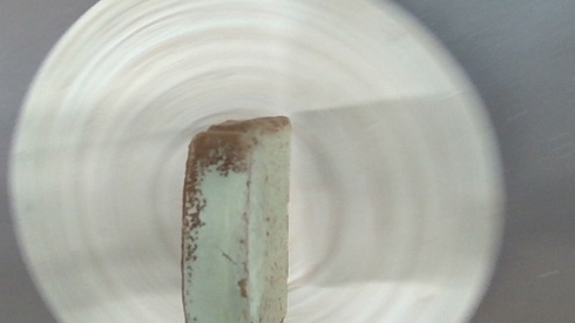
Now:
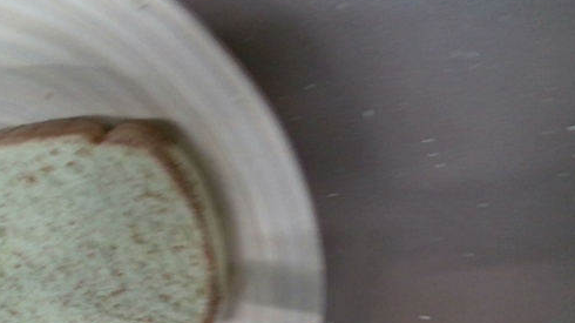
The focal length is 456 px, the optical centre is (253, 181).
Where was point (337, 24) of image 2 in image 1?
[491, 58]
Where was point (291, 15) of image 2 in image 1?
[460, 52]
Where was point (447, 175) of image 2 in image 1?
[562, 165]
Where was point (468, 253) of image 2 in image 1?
out of view
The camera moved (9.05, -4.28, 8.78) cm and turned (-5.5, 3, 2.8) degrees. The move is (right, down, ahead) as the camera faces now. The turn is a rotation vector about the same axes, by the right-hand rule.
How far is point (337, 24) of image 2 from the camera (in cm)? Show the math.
Match in image 1: (491, 58)
Lens distortion: small
Corrected for the turn = (491, 58) rotated by (5.5, -3, -2.8) degrees = (461, 2)
Shift in x = 461 − 337 = 124 px
Pixels from centre = 461 − 253 = 208 px
Depth = (focal length × move right − pixels from centre × move ahead) ÷ shift = (456 × 9.05 − 208 × 8.78) ÷ 124 = (4126.8 − 1826.24) ÷ 124 = 2300.56 ÷ 124 = 18.6 cm
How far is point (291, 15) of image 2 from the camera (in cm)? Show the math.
Match in image 1: (460, 52)
Lens distortion: small
Corrected for the turn = (460, 52) rotated by (5.5, -3, -2.8) degrees = (431, -3)
Shift in x = 431 − 291 = 140 px
Pixels from centre = 431 − 253 = 178 px
Depth = (focal length × move right − pixels from centre × move ahead) ÷ shift = (456 × 9.05 − 178 × 8.78) ÷ 140 = (4126.8 − 1562.84) ÷ 140 = 2563.96 ÷ 140 = 18.3 cm
